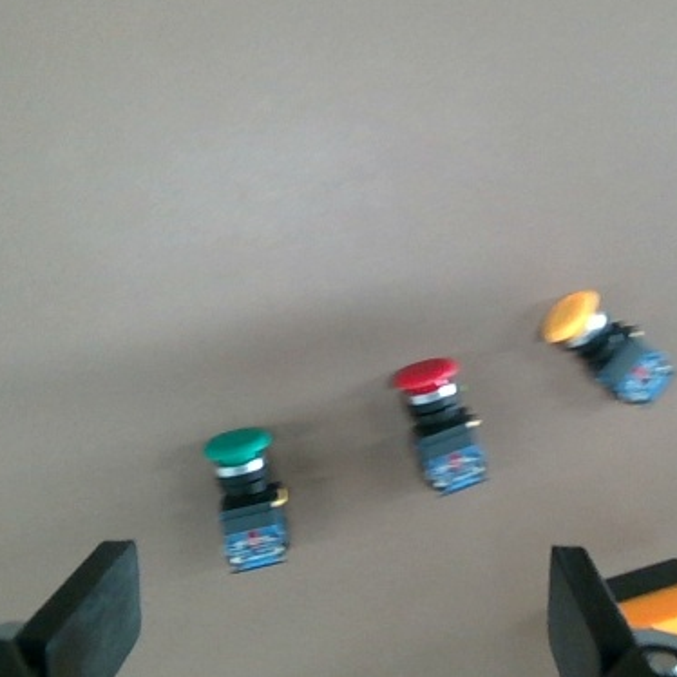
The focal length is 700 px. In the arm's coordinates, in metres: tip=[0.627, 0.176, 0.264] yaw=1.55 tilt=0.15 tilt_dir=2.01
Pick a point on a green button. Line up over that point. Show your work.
Green button: at (230, 449)
Going straight down, the gripper lands at: (316, 383)
Offset right in the picture ≈ -0.052 m
Offset up in the picture ≈ -0.033 m
Picture right, in the arm's axes = (cos(yaw), sin(yaw)) = (cos(1.55), sin(1.55)) = (0.021, 1.000)
Picture up, in the arm's axes = (-sin(yaw), cos(yaw)) = (-1.000, 0.021)
Move = offset right × picture right + offset up × picture up = -0.052 × (0.021, 1.000) + (-0.033) × (-1.000, 0.021) = (0.032, -0.053) m
Target = tip + move = (0.627, 0.176) + (0.032, -0.053) = (0.659, 0.123) m
Distance to move = √(0.032² + (-0.053)²) = 0.062 m
Lined up before moving (within 0.02 m)? 0.062 ≥ 0.02, so no
